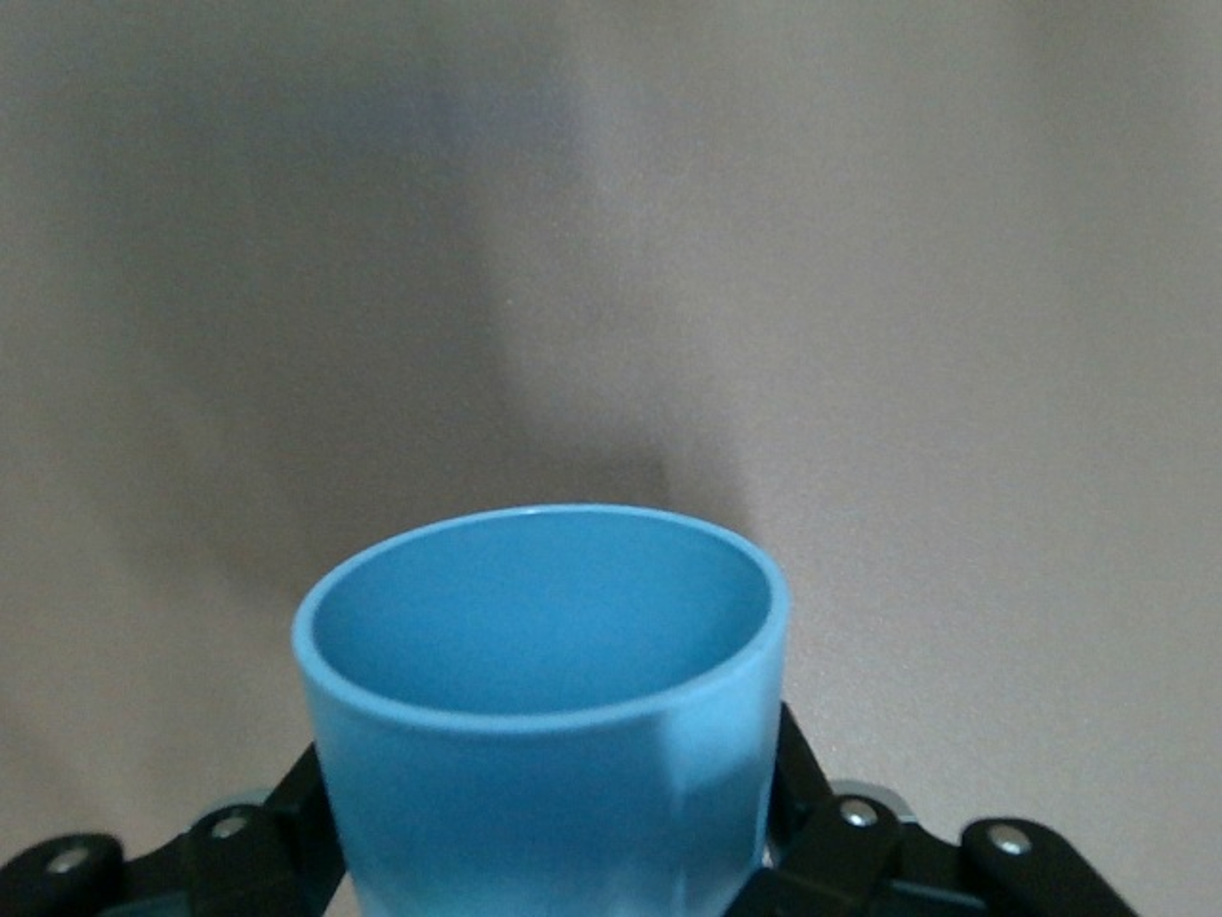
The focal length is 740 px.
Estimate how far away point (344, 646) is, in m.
0.134
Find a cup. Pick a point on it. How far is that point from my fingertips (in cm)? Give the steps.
Where the fingertips would meet: at (567, 730), depth ≈ 16.4 cm
Cup: at (545, 682), depth ≈ 16.4 cm
Forward = object depth - fingertip depth = 16.4 - 16.4 = 0.0 cm
Right of the fingertips ≈ -0.5 cm
Down from the fingertips ≈ -1.1 cm
Distance = √(forward² + right² + down²) = √(0.0² + (-0.5)² + (-1.1)²) = 1.2 cm
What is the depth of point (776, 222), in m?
0.174
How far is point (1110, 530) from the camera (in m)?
0.181
